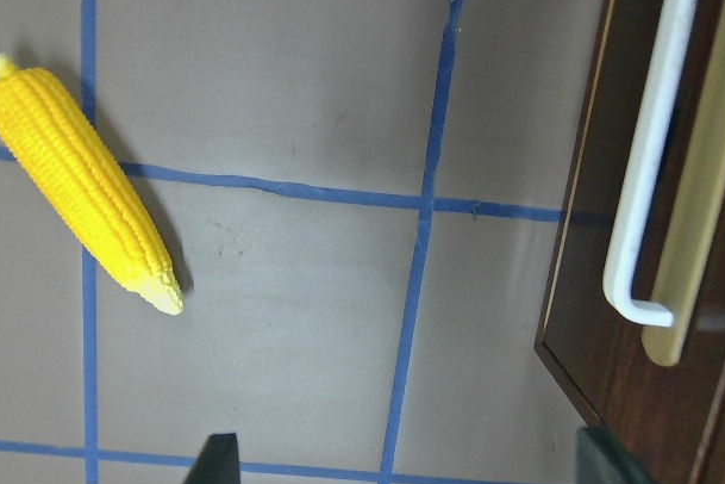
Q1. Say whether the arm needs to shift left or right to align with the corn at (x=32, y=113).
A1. It's left for the corn at (x=32, y=113).

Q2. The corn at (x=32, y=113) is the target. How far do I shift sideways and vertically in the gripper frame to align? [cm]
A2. It's 21.3 centimeters left and 11.6 centimeters up.

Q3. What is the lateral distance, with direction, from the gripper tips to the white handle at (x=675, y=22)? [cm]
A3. About 12.0 centimeters right.

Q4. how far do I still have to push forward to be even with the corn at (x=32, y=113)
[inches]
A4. 7.4 inches forward.

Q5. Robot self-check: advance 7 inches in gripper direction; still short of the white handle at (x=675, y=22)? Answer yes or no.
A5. No

